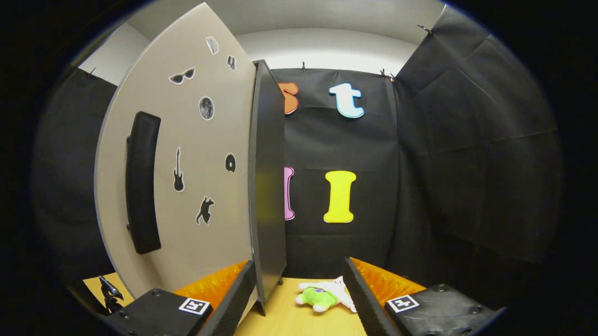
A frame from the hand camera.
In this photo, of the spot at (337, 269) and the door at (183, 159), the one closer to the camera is the door at (183, 159).
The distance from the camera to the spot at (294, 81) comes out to 0.93 m.
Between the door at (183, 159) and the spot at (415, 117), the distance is 0.95 m.
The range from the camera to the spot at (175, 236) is 0.17 m.
